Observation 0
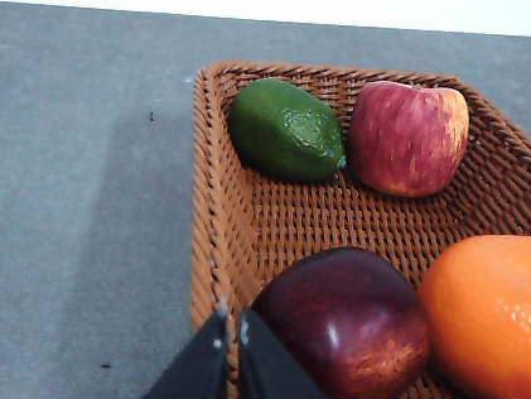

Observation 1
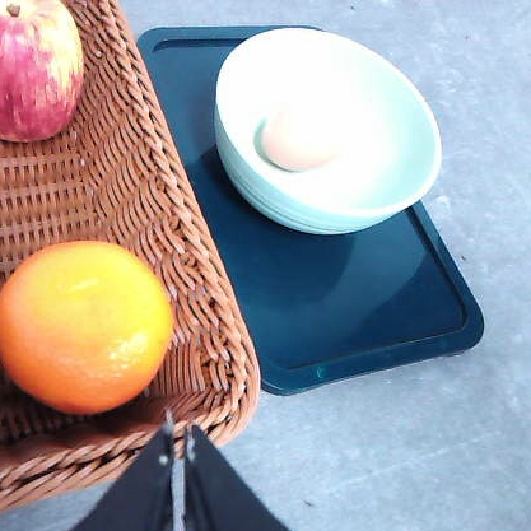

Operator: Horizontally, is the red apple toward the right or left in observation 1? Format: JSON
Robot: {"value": "left"}
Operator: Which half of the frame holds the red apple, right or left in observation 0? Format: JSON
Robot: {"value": "right"}
